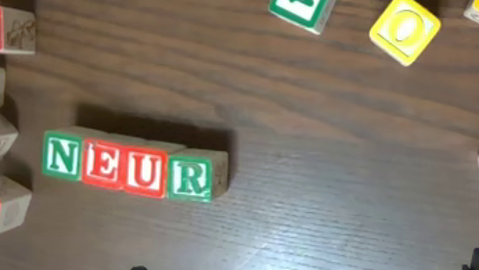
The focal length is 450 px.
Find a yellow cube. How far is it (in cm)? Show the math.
Pixel: (406, 28)
Opposite edges: (388, 52), (421, 8)
Apparent span = √((421 - 388)² + (52 - 8)²) = 55 px
Actual span ≈ 3.0 cm
Distance from the camera = focal length × actual span / apparent span = 450 × 3.0 / 55 = 24.5 cm
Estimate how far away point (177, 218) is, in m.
0.320
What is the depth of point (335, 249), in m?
0.300
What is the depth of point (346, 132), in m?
0.291
